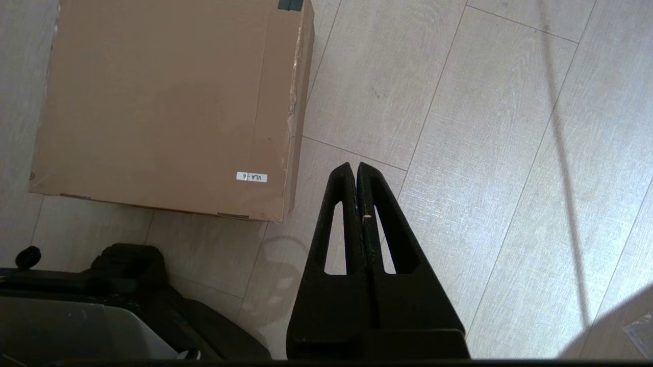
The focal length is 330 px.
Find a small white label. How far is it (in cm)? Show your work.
Location: (251, 176)
Endpoints: (236, 175), (267, 178)
Apparent size = sqrt((267 - 236)^2 + (178 - 175)^2) = 31 px
Actual size ≈ 4.3 cm
Distance = focal length * actual size / apparent size = 330 * 4.3 / 31 = 45.8 cm
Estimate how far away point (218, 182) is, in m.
0.453
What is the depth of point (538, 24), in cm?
61.3
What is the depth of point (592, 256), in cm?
65.6
